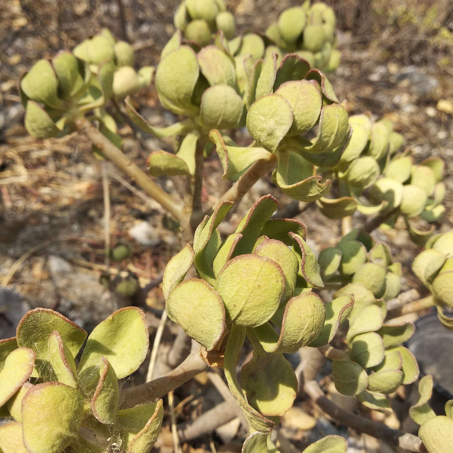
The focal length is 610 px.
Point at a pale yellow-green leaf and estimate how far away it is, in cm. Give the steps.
Location: (234, 383)
Endpoints: (232, 324), (256, 430)
Span in the image = √((256 − 232)² + (430 − 324)²) = 109 px
Real span ≈ 7.0 cm
Depth = focal length × real span / span in the image = 610 × 7.0 / 109 = 39.2 cm
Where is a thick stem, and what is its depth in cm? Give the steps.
Location: (129, 168)
Endpoints: (76, 119), (184, 217)
Span in the image = √((184 − 76)² + (217 − 119)²) = 146 px
Real span ≈ 13.4 cm
Depth = focal length × real span / span in the image = 610 × 13.4 / 146 = 56.0 cm
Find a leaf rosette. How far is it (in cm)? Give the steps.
Location: (252, 301)
Endpoints: (229, 202), (280, 416)
Span in the image = √((280 − 229)² + (416 − 202)²) = 220 px
Real span ≈ 13.6 cm
Depth = focal length × real span / span in the image = 610 × 13.6 / 220 = 37.7 cm
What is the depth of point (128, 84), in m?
0.625
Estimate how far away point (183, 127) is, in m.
0.530
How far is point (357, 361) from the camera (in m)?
0.466
